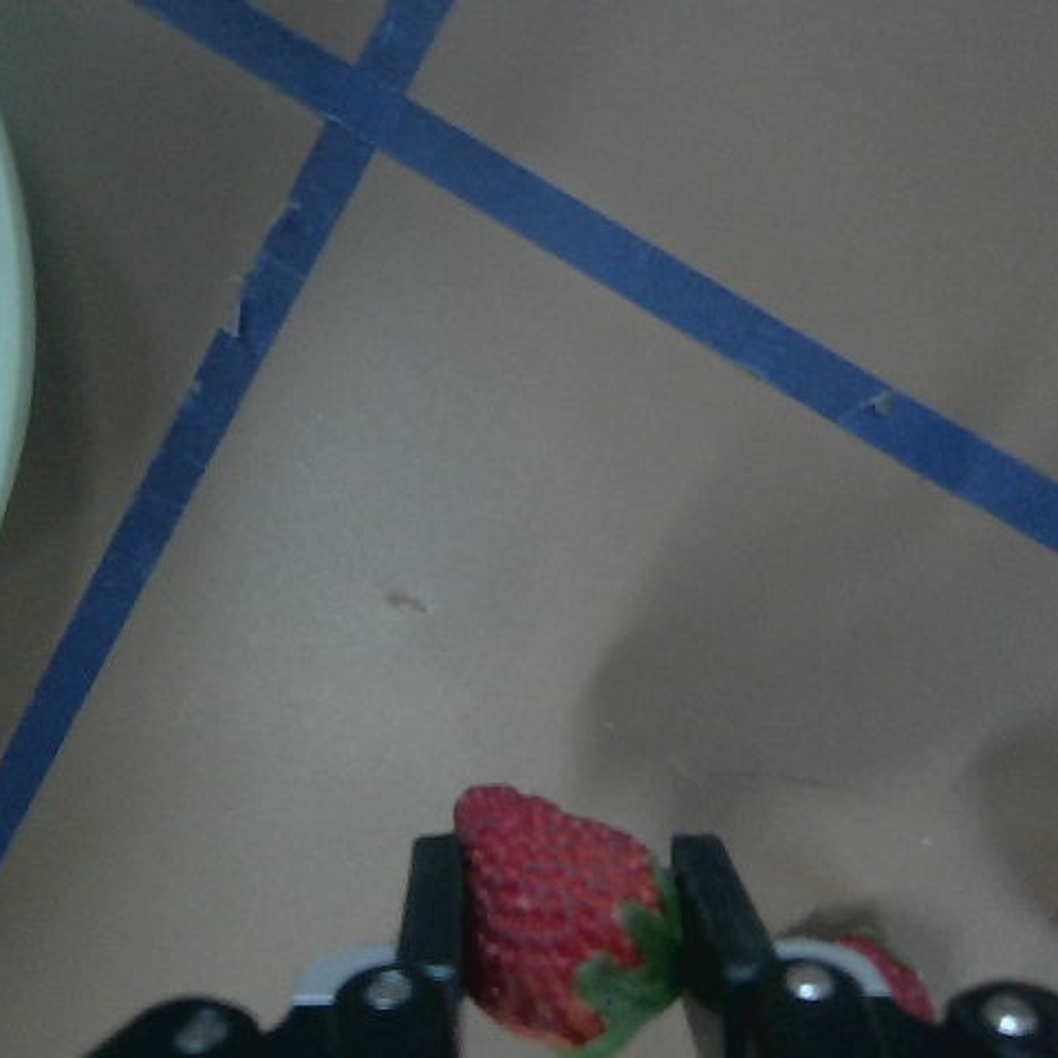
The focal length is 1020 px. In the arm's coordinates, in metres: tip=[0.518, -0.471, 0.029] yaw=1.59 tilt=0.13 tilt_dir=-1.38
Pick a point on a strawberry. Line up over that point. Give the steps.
Strawberry: pixel (571, 946)
Where the gripper would land: (568, 900)
Error right in the image ≈ 0.002 m
Error up in the image ≈ 0.006 m, ignoring height (the point only appears below the landing spot because of the viewpoint)
Image right, in the arm's axes = (cos(yaw), sin(yaw)) = (cos(1.59), sin(1.59)) = (-0.019, 1.000)
Image up, in the arm's axes = (-sin(yaw), cos(yaw)) = (-1.000, -0.019)
Move = error right × image right + error up × image up = 0.002 × (-0.019, 1.000) + 0.006 × (-1.000, -0.019) = (-0.006, 0.002) m
New position = tip + move = (0.518, -0.471) + (-0.006, 0.002) = (0.512, -0.469) m
Length of the move = √((-0.006)² + 0.002²) = 0.006 m
Lined up before the move (within 0.02 m)? 0.006 < 0.02, so yes
